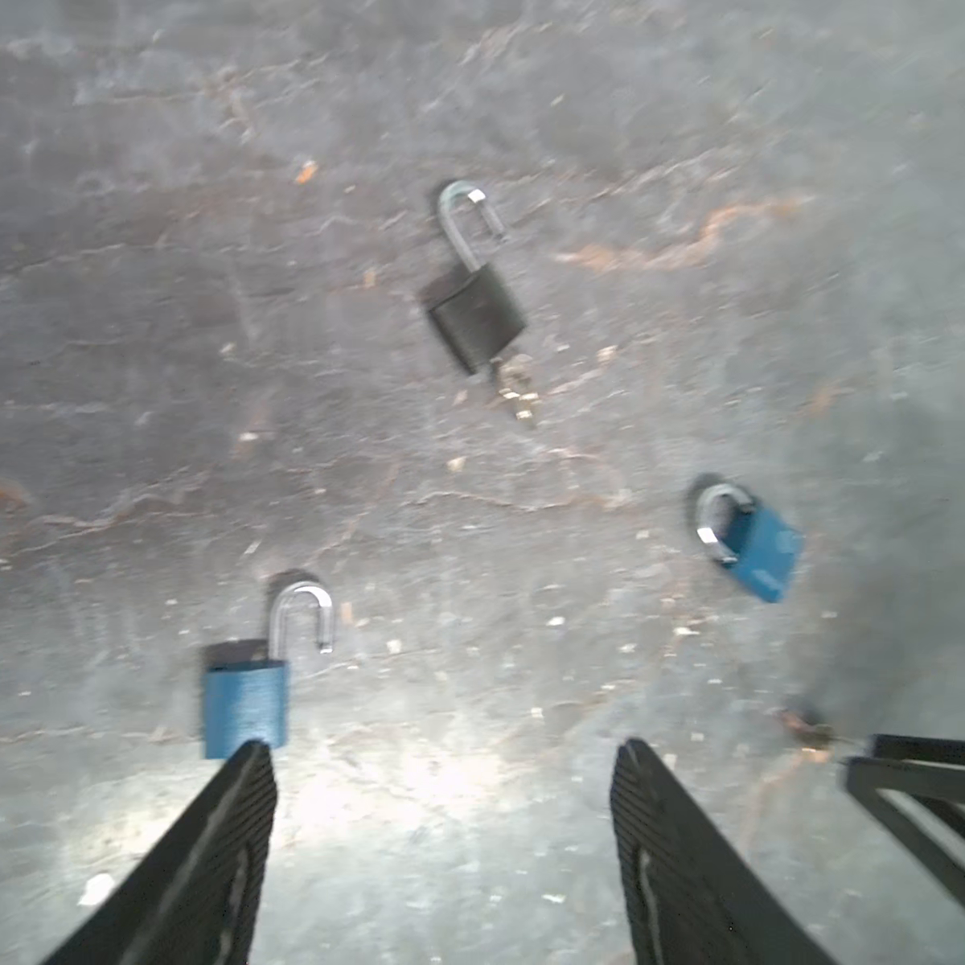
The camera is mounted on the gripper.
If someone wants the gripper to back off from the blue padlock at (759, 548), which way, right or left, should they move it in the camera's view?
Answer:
left
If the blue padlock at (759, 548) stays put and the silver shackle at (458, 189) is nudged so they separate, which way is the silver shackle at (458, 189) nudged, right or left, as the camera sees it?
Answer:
left
